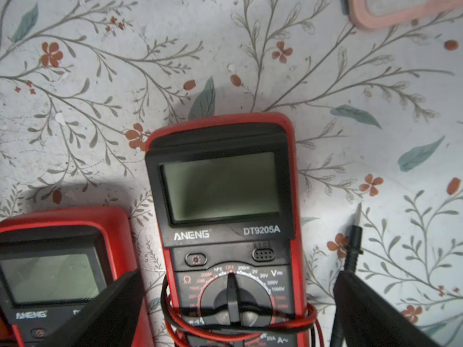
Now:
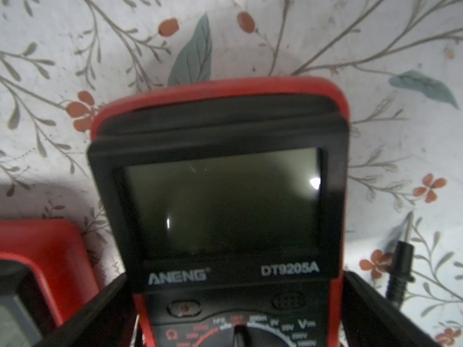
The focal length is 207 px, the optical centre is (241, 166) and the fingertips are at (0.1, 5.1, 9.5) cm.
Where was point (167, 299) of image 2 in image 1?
[185, 252]
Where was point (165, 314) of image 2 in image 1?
[183, 264]
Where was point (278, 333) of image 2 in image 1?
[258, 280]
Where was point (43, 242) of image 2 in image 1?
[108, 217]
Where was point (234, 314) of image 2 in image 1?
[228, 264]
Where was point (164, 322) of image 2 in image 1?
[182, 270]
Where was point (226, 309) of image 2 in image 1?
[222, 261]
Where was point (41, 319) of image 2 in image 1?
[105, 266]
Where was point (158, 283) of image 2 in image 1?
[180, 239]
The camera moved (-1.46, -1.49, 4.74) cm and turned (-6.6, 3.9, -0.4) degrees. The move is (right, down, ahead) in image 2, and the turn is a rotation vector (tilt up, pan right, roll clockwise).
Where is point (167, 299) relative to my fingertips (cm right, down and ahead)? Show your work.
Match in image 1: (185, 252)
Lens distortion: small
With the camera's turn undone = (185, 252) rotated by (6.6, -3.9, 0.4) degrees = (172, 226)
Shift in y = 226 - 299 = -73 px
Pixels from centre = 226 - 166 = 60 px
Depth = (focal length * move down - pixels from centre * move ahead) / shift = (207 * (-1.49) - 60 * 4.74) / (-73) = (-308.43 - 284.4) / (-73) = -592.83 / (-73) = 8.1 cm
Right of the camera ≈ -2.9 cm
Down from the camera ≈ 4.9 cm
From the fingertips = (right, down, depth) - fingertips = (-2.9, 4.9, 8.1) - (0.1, 5.1, 9.5) = (-3.0, -0.2, -1.4) cm
If I closed now, would that point be between the fingertips? maybe
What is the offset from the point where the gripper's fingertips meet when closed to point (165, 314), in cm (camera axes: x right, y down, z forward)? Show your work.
Match in image 1: (183, 264)
Lens distortion: small
With the camera's turn undone = (183, 264) rotated by (6.6, -3.9, 0.4) degrees = (170, 237)
Shift in y = 237 - 314 = -77 px
Pixels from centre = 237 - 166 = 71 px
Depth = (focal length * move down - pixels from centre * move ahead) / shift = (207 * (-1.49) - 71 * 4.74) / (-77) = (-308.43 - 336.54) / (-77) = -644.97 / (-77) = 8.4 cm
Right of the camera ≈ -3.0 cm
Down from the camera ≈ 5.6 cm
From the fingertips = (right, down, depth) - fingertips = (-3.0, 5.6, 8.4) - (0.1, 5.1, 9.5) = (-3.1, 0.5, -1.1) cm
If I closed now, would that point be between the fingertips? maybe
